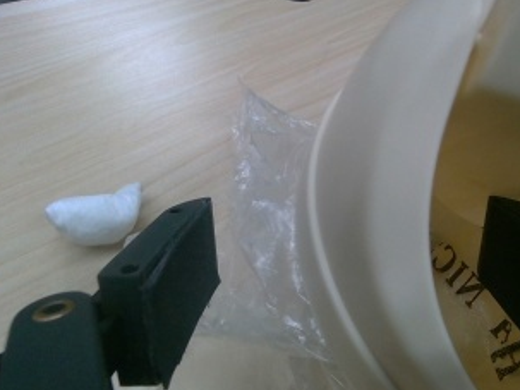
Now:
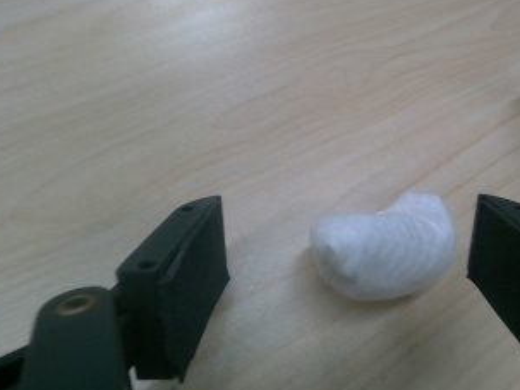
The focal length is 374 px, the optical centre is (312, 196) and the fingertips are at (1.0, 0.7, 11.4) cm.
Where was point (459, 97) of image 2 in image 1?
[203, 126]
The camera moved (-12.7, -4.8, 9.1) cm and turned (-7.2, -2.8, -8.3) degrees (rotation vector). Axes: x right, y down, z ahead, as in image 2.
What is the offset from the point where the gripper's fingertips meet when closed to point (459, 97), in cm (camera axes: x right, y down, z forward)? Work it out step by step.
Match in image 1: (203, 126)
Lens distortion: small
Corrected for the turn = (203, 126) rotated by (7.2, 2.8, 8.3) degrees = (234, 63)
Shift in x = 234 - 459 = -225 px
Pixels from centre = 234 - 312 = -78 px
Depth = (focal length × move right - pixels from centre × move ahead) / shift = (374 × (-12.7) - (-78) × 9.1) / (-225) = (-4749.8 - (-709.8)) / (-225) = -4040 / (-225) = 18.0 cm
Right of the camera = (x - centre x) × depth / focal length = (459 - 312) × 18.0 / 374 = 7.1 cm
Down from the camera = (y - centre y) × depth / focal length = (97 - 196) × 18.0 / 374 = -4.8 cm
From the fingertips = (right, down, depth) - fingertips = (7.1, -4.8, 18.0) - (1.0, 0.7, 11.4) = (6.1, -5.5, 6.6) cm
Would the fingertips close on that exact spot? no
